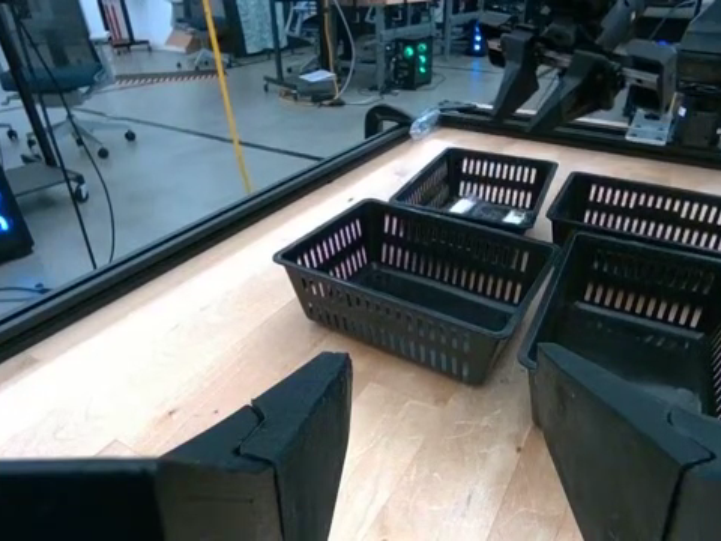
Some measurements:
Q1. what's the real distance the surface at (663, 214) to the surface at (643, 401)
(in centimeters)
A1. 39.8

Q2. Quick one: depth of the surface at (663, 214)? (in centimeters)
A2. 39.9

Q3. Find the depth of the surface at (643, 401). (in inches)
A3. 2.8

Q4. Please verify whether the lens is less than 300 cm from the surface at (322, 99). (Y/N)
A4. N

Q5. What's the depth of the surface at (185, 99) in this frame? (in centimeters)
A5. 449.3

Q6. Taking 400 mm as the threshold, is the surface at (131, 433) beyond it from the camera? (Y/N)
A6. N

